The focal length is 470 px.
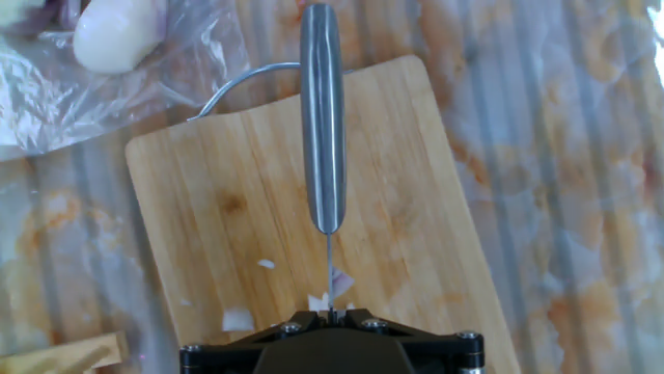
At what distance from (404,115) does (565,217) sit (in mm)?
148

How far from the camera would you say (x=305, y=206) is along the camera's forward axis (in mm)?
351

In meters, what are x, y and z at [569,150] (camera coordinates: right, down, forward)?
(0.180, -0.034, 0.364)

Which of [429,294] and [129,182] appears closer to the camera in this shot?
[429,294]

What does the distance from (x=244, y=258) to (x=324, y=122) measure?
0.717 ft

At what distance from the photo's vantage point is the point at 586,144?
1.192 ft

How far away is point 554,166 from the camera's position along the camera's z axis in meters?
0.364

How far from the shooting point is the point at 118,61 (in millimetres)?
364

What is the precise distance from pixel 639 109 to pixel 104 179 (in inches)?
16.62

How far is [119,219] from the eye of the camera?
0.374 meters

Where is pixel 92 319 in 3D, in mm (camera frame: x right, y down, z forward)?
(-193, 100, 374)

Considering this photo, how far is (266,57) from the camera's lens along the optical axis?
372 mm

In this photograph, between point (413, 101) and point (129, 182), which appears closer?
point (413, 101)

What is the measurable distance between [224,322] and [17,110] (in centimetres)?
23.6

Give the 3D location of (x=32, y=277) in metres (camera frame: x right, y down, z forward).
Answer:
(-0.243, 0.067, 0.376)

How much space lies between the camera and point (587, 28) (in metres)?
0.364

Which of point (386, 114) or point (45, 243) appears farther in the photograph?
point (45, 243)

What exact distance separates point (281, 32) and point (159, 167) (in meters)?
0.142

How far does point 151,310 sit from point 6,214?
0.462ft

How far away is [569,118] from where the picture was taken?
1.194 feet

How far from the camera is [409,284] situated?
1.143 ft
